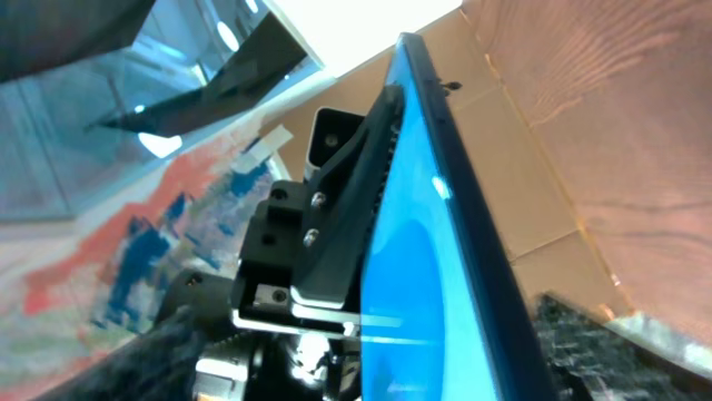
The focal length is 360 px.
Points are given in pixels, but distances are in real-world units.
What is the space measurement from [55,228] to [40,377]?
1.390 feet

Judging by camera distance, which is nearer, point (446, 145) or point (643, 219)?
point (446, 145)

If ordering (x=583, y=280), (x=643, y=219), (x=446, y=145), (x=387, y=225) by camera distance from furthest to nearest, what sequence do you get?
(x=583, y=280) → (x=643, y=219) → (x=387, y=225) → (x=446, y=145)

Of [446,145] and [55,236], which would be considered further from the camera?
[55,236]

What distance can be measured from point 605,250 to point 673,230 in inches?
11.63

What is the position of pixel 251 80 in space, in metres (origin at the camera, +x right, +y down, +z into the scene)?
(-0.249, -0.292, 0.891)

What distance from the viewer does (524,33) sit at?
63.2cm

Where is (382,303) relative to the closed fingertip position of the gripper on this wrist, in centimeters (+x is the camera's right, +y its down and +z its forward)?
(0.9, -0.3, 1.6)

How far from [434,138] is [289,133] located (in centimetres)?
89.5

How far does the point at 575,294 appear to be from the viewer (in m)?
0.83

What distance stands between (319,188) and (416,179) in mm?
69

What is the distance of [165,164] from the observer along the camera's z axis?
988 millimetres

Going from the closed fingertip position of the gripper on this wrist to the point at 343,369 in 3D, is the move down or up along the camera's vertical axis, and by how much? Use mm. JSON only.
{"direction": "down", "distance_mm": 51}

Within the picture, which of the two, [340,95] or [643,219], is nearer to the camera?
[643,219]

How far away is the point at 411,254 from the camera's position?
84 millimetres

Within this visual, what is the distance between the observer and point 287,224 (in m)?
0.17

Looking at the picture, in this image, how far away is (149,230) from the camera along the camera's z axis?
0.99m

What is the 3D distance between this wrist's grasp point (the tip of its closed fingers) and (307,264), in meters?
0.04

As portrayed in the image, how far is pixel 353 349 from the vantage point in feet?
0.53

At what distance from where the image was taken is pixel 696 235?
0.46m

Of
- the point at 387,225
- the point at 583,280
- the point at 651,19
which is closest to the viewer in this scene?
the point at 387,225

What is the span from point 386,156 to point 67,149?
124.6cm

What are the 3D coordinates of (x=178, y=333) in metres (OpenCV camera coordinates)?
(-0.041, 0.032, 0.084)

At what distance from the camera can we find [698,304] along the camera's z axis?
542 millimetres

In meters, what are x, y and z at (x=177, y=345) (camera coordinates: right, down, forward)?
(-0.041, 0.034, 0.083)

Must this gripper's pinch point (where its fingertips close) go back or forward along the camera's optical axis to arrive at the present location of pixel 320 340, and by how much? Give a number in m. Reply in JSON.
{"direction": "forward", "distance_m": 0.065}

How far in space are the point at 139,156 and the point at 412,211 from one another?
110.3 centimetres
